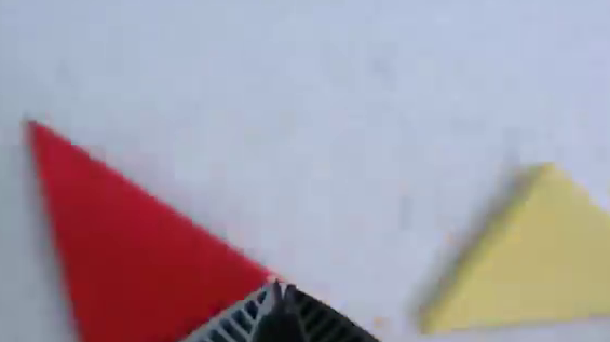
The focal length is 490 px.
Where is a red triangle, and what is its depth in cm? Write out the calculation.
Location: (131, 258)
Endpoints: (72, 320), (153, 196)
Size in the image = √((153 - 72)² + (320 - 196)²) = 148 px
Actual size ≈ 3.9 cm
Depth = focal length × actual size / size in the image = 490 × 3.9 / 148 = 12.9 cm
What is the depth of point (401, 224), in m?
0.151
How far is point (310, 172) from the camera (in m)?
0.148
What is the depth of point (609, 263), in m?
0.151
